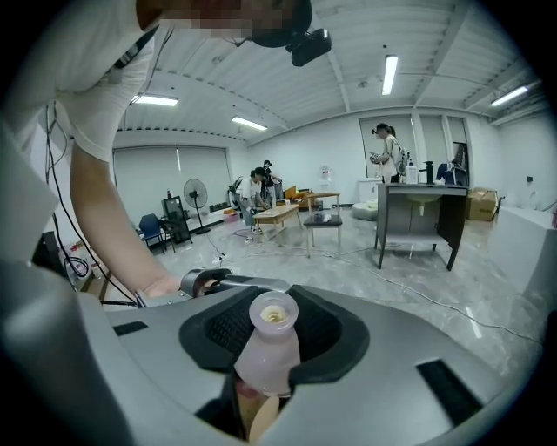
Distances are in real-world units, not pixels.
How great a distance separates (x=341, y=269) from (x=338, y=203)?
31.29 inches

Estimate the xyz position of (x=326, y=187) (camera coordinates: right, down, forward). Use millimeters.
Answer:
(1648, -1073, 3925)

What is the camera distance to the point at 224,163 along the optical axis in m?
4.51

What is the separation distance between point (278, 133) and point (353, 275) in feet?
15.93

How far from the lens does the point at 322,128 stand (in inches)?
136.95

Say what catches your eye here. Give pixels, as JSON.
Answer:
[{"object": "bottle", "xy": [271, 345]}]

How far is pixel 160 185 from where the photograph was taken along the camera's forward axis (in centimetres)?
285.0

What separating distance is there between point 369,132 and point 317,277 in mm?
4211

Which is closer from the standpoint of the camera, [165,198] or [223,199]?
[165,198]

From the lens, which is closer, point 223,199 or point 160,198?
point 160,198

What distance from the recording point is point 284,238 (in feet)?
7.22

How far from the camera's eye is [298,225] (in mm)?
2756

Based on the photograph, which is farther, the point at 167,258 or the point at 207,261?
the point at 167,258

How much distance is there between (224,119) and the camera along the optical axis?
301.5cm

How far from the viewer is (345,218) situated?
8.886ft

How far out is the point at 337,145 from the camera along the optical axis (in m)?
3.41

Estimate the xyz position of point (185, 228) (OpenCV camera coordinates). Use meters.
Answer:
(-2.136, 0.172, 2.795)

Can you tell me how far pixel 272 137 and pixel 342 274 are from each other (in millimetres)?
5000
